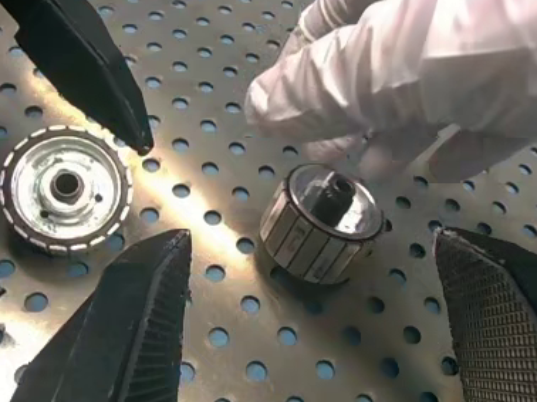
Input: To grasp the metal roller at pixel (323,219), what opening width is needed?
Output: 3.6 cm.
